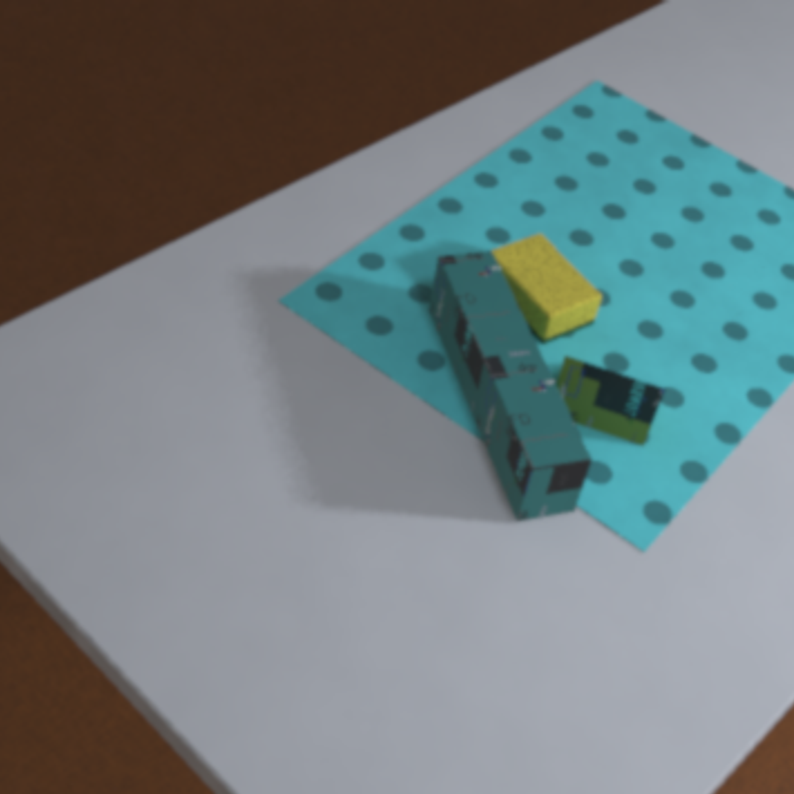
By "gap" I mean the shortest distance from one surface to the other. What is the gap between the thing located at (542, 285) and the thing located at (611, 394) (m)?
0.026 meters
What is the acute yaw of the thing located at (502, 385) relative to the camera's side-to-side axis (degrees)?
74°
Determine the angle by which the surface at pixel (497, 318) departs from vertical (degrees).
90°
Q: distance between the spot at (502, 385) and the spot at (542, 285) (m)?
0.157 meters
